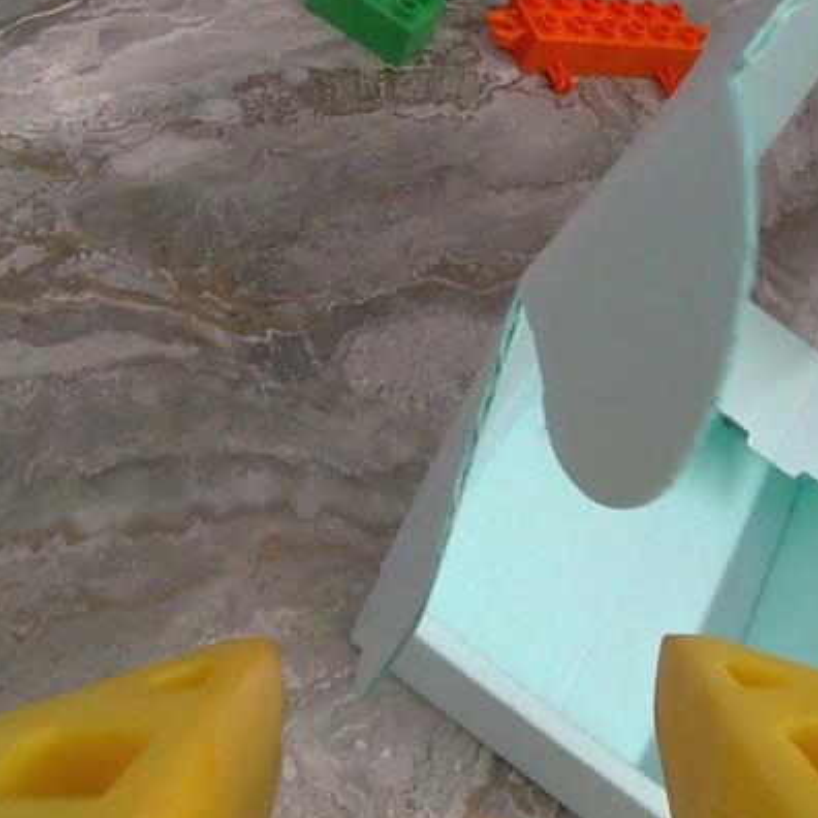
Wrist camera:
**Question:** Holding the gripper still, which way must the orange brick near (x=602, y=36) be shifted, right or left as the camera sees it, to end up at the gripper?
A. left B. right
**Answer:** A. left

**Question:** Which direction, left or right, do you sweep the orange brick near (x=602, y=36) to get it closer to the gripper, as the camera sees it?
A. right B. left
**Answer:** B. left

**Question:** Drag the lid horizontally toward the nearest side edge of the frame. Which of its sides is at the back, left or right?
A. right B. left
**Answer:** B. left

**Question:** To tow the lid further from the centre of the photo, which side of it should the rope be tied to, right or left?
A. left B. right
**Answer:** B. right

